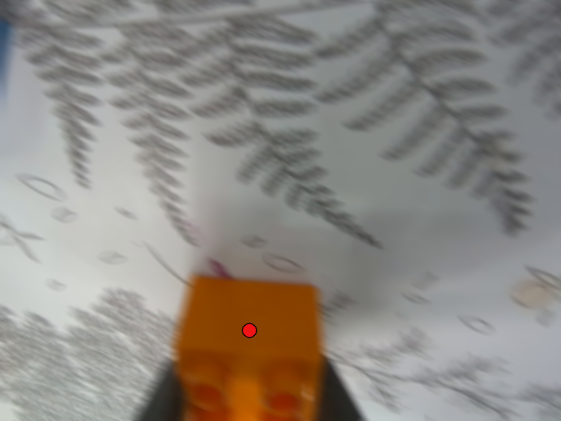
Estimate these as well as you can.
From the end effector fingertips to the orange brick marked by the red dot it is 2.1 cm.
